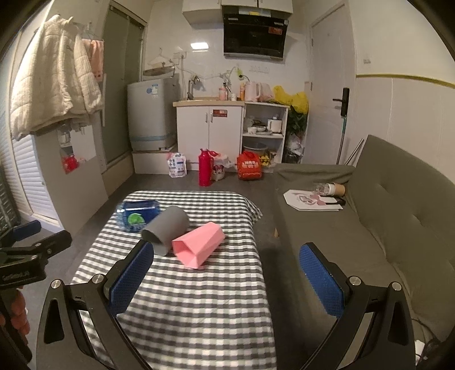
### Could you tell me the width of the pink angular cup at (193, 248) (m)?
0.059 metres

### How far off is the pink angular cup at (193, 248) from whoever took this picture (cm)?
28.9 centimetres

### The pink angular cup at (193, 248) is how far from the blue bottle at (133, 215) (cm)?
18.4 centimetres

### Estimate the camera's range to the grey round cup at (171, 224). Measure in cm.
34.4 centimetres

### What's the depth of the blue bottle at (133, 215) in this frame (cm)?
36.6 centimetres

